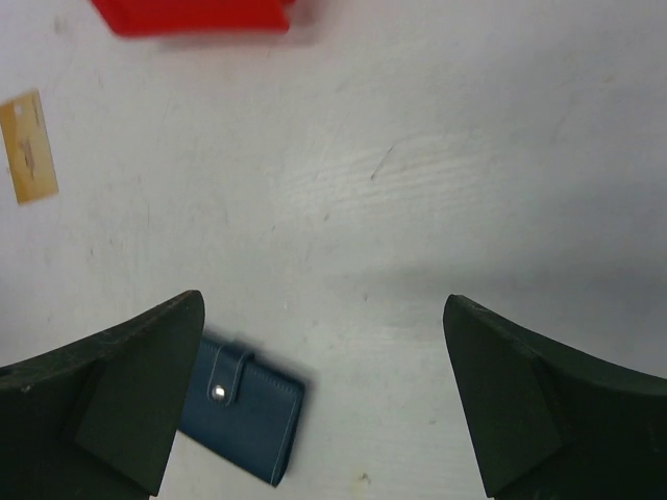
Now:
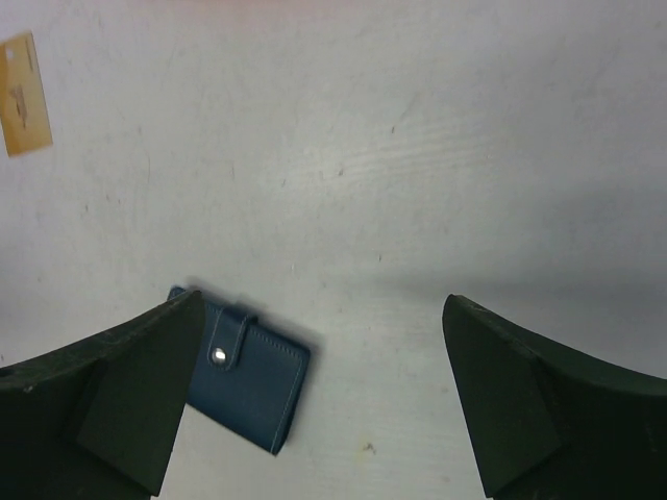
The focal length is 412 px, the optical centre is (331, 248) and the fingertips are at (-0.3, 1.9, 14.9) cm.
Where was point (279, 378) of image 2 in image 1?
[276, 413]
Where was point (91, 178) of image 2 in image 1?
[95, 224]
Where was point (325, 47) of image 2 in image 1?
[307, 102]
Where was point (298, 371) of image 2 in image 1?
[294, 405]
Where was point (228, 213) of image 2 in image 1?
[223, 255]
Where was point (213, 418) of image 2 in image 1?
[214, 451]
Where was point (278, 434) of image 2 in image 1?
[277, 466]
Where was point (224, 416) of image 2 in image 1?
[225, 448]
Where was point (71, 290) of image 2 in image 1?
[79, 330]
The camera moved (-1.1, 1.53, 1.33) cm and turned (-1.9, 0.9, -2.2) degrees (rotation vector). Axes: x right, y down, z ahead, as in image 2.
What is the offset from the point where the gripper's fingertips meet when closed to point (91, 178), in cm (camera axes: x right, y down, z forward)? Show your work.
Same point in image 1: (95, 224)
Lens distortion: small
Without the rotation = (95, 224) rotated by (1.9, -0.9, 2.2) degrees = (87, 201)
Shift in y = 201 - 178 = 23 px
Pixels from centre = 201 - 248 = -47 px
Depth = (focal length * move down - pixels from centre * move ahead) / shift = (412 * 1.53 - (-47) * 1.33) / 23 = (630.36 - (-62.51)) / 23 = 692.87 / 23 = 30.1 cm
Right of the camera: about -17.8 cm
Down from the camera: about -5.2 cm
Offset = (right, down, depth) - fingertips = (-17.8, -5.2, 30.1) - (-0.3, 1.9, 14.9) = (-17.5, -7.1, 15.2) cm
Between the fingers? no
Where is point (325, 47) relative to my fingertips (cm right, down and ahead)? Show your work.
Same point in image 1: (307, 102)
Lens distortion: small
Without the rotation = (307, 102) rotated by (1.9, -0.9, 2.2) degrees = (306, 85)
Shift in y = 85 - 47 = 38 px
Pixels from centre = 85 - 248 = -163 px
Depth = (focal length * move down - pixels from centre * move ahead) / shift = (412 * 1.53 - (-163) * 1.33) / 38 = (630.36 - (-216.79)) / 38 = 847.15 / 38 = 22.3 cm
Right of the camera = (x - centre x) * depth / focal length = (325 - 331) * 22.3 / 412 = -0.3 cm
Down from the camera = (y - centre y) * depth / focal length = (47 - 248) * 22.3 / 412 = -10.9 cm
Offset = (right, down, depth) - fingertips = (-0.3, -10.9, 22.3) - (-0.3, 1.9, 14.9) = (0.0, -12.8, 7.4) cm
Between the fingers? no
